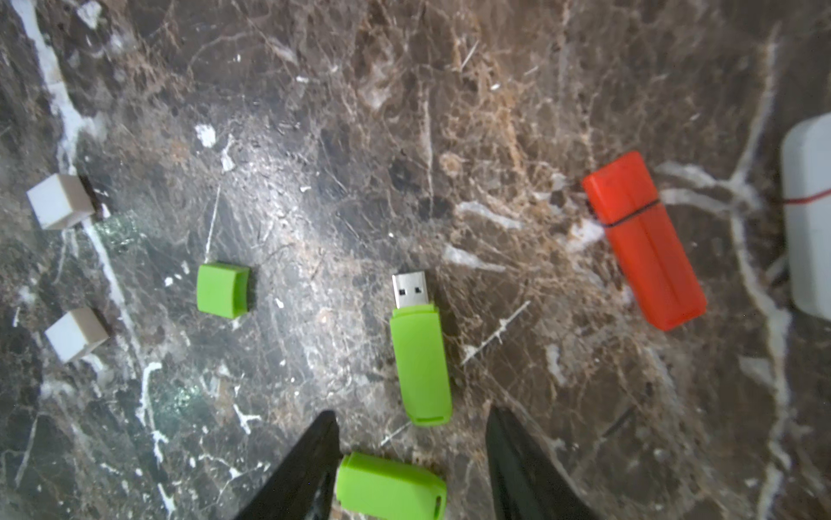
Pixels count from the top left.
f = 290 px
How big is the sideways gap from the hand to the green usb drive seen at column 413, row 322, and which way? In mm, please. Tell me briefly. From here, 1 mm left.
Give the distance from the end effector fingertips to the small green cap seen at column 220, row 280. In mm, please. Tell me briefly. approx 89 mm
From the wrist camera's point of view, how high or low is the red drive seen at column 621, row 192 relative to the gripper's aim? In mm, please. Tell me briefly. Looks like 64 mm up.
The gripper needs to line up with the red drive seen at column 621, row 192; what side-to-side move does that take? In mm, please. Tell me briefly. 65 mm right, roughly.
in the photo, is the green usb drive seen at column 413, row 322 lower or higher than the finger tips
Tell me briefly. The green usb drive seen at column 413, row 322 is higher in the photo.
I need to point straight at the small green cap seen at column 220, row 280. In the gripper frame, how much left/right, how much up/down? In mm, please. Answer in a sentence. Move 77 mm left and 30 mm up.
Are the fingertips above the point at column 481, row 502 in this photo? Yes.
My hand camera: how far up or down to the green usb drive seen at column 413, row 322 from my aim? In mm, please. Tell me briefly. 21 mm up in the tool frame.
